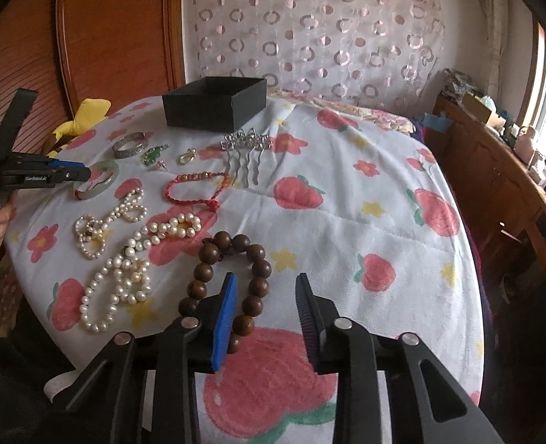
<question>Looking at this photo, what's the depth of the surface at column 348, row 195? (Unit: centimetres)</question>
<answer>22.1cm.</answer>
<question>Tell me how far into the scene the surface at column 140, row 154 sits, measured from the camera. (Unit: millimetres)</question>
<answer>262mm.</answer>
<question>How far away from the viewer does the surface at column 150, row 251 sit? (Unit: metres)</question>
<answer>0.162m.</answer>
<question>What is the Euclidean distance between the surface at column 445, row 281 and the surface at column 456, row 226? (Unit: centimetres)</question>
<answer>9.1cm.</answer>
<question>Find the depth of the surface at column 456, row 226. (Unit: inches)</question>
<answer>8.0in.</answer>
